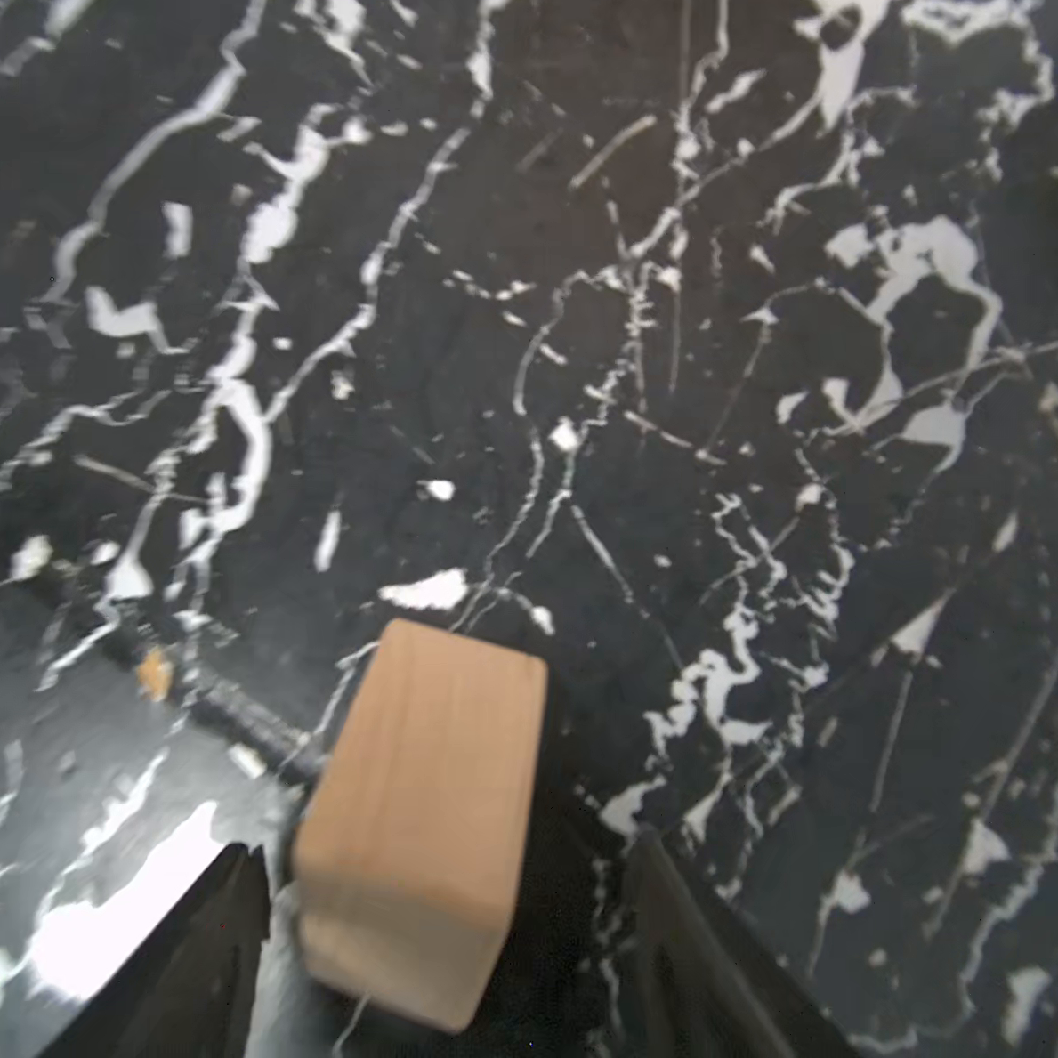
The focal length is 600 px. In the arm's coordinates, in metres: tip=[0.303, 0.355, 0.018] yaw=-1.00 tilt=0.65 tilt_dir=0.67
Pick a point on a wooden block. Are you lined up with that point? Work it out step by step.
Wooden block: at (407, 852)
Where the gripper would land if lowered straight down: (455, 872)
Gap right in the image: about -0.004 m
Gap up in the image: about 0.010 m
Image right, in the arm's axes = (cos(yaw), sin(yaw)) = (cos(-1.00), sin(-1.00)) = (0.540, -0.841)
Image up, in the arm's axes = (-sin(yaw), cos(yaw)) = (0.841, 0.540)
Move = gap right * image right + gap up * image up = -0.004 * (0.540, -0.841) + 0.010 * (0.841, 0.540) = (0.006, 0.009) m
Goal = tip + move = (0.303, 0.355) + (0.006, 0.009) = (0.309, 0.364) m
Distance to move = sqrt(0.006^2 + 0.009^2) = 0.011 m
Lined up (within 0.02 m)? 0.011 < 0.02, so yes
